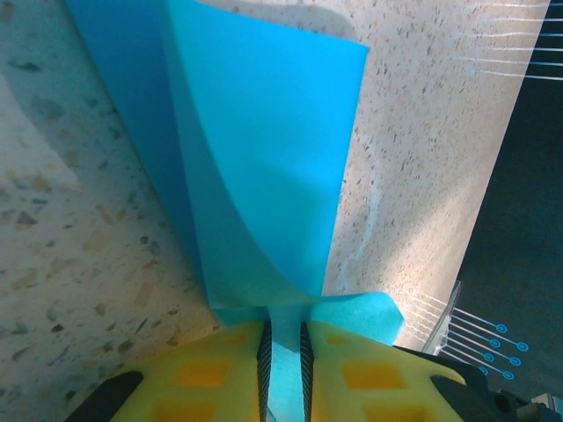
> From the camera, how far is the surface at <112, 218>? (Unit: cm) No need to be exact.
Depth: 6 cm.
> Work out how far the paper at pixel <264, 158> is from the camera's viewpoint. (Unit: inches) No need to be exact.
3 in or so.
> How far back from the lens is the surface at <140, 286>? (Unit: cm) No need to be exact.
The surface at <140, 286> sits about 7 cm away.
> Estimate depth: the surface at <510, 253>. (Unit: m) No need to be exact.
Roughly 0.57 m from the viewpoint.
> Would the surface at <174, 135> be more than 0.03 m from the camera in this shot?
Yes
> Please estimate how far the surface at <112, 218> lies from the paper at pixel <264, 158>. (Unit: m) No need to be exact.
I get 0.04 m.
